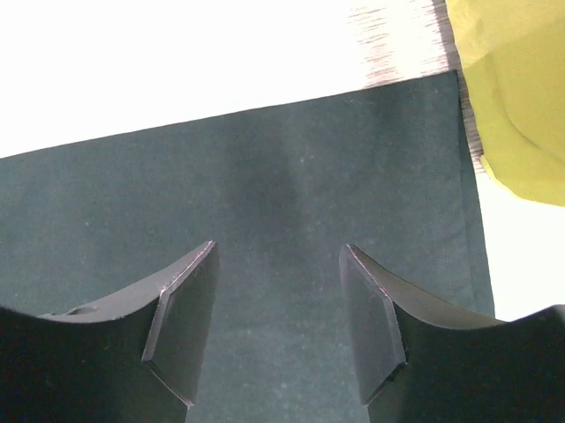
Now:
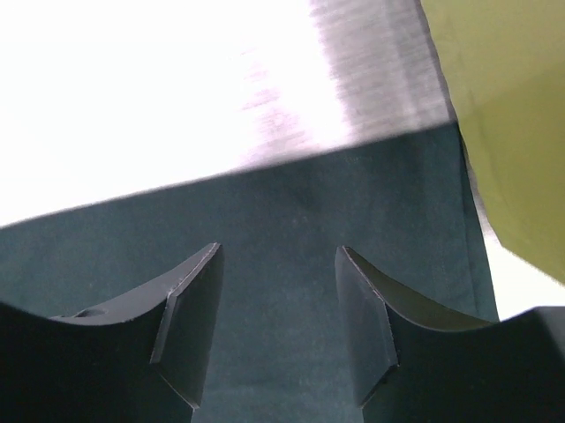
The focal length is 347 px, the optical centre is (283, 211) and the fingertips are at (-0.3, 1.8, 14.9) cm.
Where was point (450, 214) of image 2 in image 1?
[447, 158]
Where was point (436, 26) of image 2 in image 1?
out of view
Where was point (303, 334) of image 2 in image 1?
[303, 273]
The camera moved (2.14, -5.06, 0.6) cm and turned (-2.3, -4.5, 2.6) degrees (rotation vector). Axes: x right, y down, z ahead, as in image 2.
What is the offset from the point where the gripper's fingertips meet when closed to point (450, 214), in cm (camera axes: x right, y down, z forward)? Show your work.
Match in image 1: (447, 158)
Lens distortion: small
Corrected for the turn = (447, 158) rotated by (2.3, 4.5, -2.6) degrees = (480, 133)
Shift in y = 133 − 214 = -81 px
Pixels from centre = 133 − 211 = -78 px
Depth = (focal length × move down − pixels from centre × move ahead) ÷ shift = (347 × (-5.06) − (-78) × 0.6) ÷ (-81) = (-1755.82 − (-46.8)) ÷ (-81) = -1709.02 ÷ (-81) = 21.1 cm
Right of the camera = (x − centre x) × depth ÷ focal length = (450 − 283) × 21.1 ÷ 347 = 10.2 cm
Down from the camera = (y − centre y) × depth ÷ focal length = (214 − 211) × 21.1 ÷ 347 = 0.2 cm
Offset = (right, down, depth) − fingertips = (10.2, 0.2, 21.1) − (-0.3, 1.8, 14.9) = (10.5, -1.6, 6.2) cm
Would closing now pinch that exact spot? no
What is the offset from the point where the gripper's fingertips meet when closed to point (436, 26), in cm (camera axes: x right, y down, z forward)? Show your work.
Match in image 1: out of view, so can't triangulate
Estimated depth ≈ 17.9 cm
Right of the camera ≈ 8.0 cm
Down from the camera ≈ -9.7 cm
Offset = (right, down, depth) − fingertips = (8.0, -9.7, 17.9) − (-0.3, 1.8, 14.9) = (8.3, -11.5, 3.0) cm
Would closing now pinch that exact spot? no
